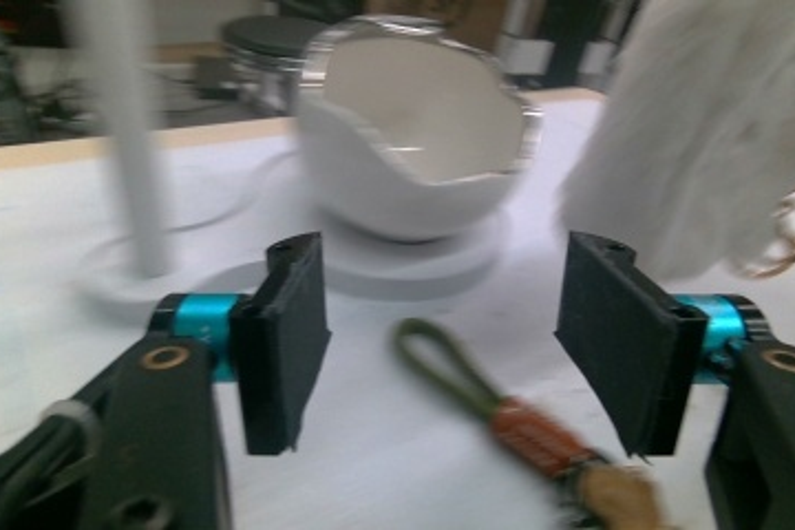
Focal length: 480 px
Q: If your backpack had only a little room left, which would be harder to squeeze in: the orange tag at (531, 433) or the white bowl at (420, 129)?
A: the white bowl
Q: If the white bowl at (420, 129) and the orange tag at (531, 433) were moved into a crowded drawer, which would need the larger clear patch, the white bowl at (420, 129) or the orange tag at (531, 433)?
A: the white bowl
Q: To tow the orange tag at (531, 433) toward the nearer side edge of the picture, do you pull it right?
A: yes
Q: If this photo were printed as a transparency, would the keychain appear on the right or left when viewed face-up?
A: right
